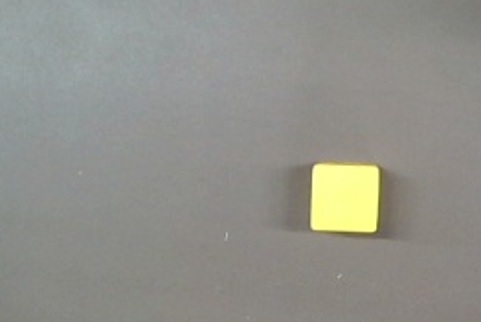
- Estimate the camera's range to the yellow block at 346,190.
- 20.8 in
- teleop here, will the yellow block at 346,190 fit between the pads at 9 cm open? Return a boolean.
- true
